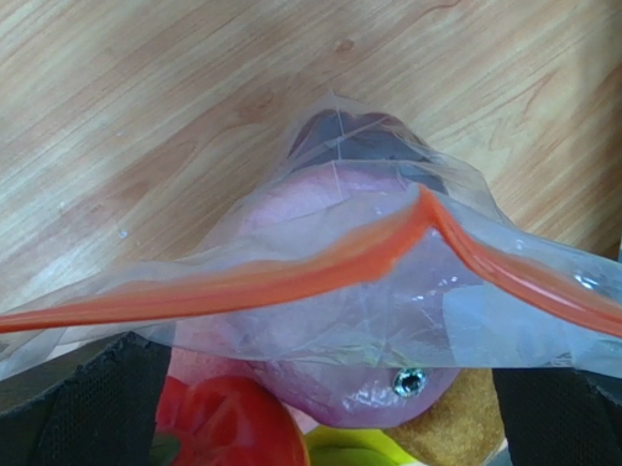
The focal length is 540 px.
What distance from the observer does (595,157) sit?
299 millimetres

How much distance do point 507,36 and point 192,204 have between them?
0.177m

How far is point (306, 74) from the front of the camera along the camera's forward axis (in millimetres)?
247

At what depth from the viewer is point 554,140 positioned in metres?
0.289

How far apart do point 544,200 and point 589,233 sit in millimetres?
40

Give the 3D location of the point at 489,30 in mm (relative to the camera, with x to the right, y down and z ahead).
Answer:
(89, -101, 265)

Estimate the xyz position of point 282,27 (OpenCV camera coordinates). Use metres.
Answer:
(-0.012, -0.091, 0.240)

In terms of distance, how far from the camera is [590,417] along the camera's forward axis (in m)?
0.087

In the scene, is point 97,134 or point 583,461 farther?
point 97,134

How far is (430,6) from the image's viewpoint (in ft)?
0.836

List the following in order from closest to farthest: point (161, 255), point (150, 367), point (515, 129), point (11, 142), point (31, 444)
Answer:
point (31, 444)
point (150, 367)
point (11, 142)
point (161, 255)
point (515, 129)

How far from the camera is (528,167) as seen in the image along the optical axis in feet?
0.948

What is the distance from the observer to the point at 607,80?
0.289m

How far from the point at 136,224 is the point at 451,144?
159mm

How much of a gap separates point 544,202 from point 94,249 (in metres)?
0.236

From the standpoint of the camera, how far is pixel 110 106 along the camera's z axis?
0.229 meters

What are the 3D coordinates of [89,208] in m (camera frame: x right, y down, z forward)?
(-0.096, -0.011, 0.236)

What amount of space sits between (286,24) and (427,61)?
7.1 centimetres

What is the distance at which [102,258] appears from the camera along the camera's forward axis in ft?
0.794

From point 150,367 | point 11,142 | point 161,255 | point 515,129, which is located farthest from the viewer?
point 515,129

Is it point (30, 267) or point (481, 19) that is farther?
point (481, 19)

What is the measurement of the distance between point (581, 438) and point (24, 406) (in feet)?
0.298

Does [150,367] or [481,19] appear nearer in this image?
[150,367]
